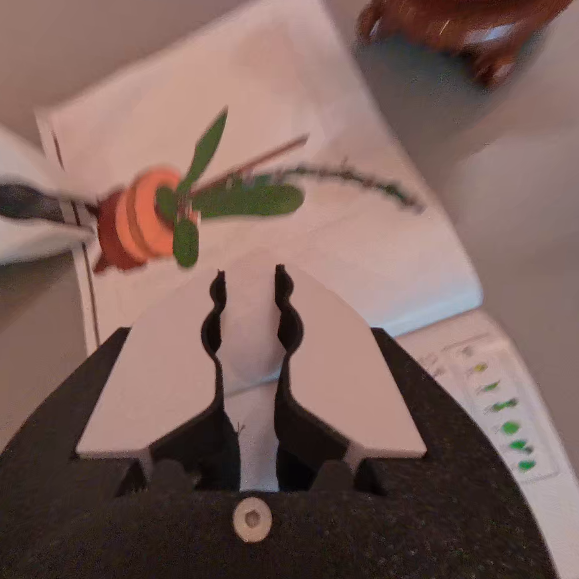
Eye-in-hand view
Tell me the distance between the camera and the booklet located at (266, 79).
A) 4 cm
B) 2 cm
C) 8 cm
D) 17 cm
D
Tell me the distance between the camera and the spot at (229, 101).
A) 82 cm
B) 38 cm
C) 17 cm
C
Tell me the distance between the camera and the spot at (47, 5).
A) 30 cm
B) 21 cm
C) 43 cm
B
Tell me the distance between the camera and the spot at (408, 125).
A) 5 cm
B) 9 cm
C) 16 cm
C
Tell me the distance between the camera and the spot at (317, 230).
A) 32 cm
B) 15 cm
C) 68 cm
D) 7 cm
B
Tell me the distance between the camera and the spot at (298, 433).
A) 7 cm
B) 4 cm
A
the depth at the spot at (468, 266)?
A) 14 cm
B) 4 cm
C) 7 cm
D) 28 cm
A
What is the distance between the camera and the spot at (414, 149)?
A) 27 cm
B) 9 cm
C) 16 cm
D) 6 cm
C
